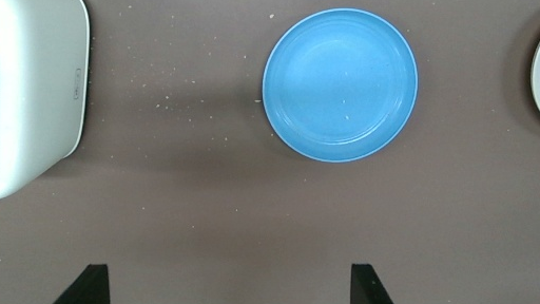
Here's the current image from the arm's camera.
(1) Panning which way, right or left, would carry the toaster out of view before it ever reaches the centre?
Solution: right
(2) Seen through the back of a slide of this image, which side holds the toaster, left or right?
Solution: right
